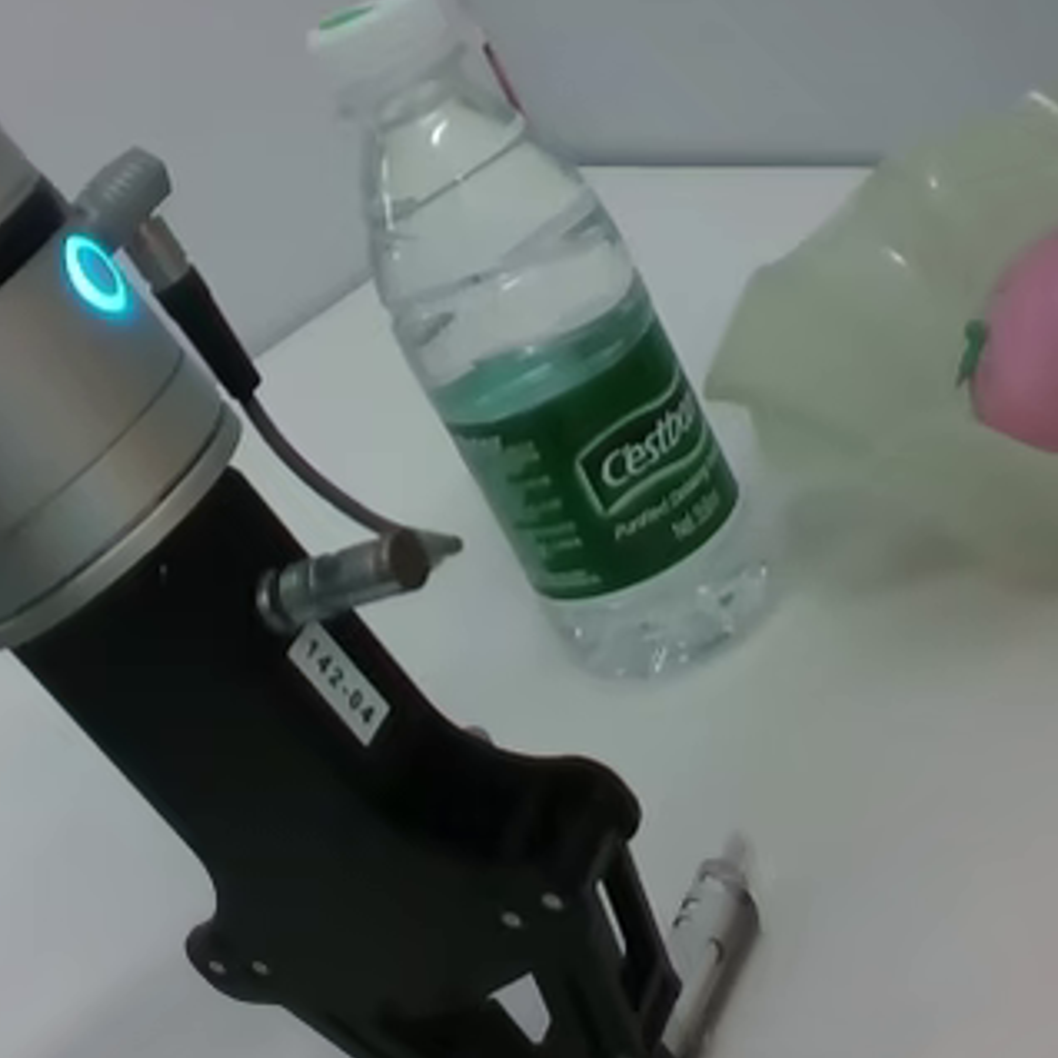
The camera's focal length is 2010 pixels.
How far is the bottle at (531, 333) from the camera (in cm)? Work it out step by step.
Real span ≈ 18.0 cm
Edges: (366, 2), (695, 660)
Span in pixels = √((695 − 366)² + (660 − 2)²) = 736 px
Distance = focal length × real span / span in pixels = 2010 × 18.0 / 736 = 49.2 cm
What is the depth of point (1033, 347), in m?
0.456
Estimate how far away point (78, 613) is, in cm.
29.9
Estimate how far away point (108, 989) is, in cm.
51.2
